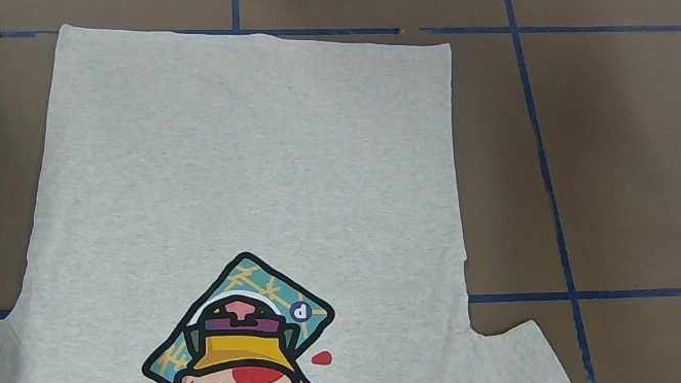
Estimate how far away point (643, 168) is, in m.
0.94
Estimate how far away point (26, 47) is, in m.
0.97
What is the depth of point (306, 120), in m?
0.94
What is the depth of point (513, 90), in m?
0.98
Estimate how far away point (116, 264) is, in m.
0.84
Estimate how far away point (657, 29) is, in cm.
103.8
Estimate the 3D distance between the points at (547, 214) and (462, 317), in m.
0.19
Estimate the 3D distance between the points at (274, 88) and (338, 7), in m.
0.17
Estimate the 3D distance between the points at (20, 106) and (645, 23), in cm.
89.3
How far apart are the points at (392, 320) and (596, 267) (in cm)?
26.9
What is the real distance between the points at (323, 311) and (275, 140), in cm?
23.8
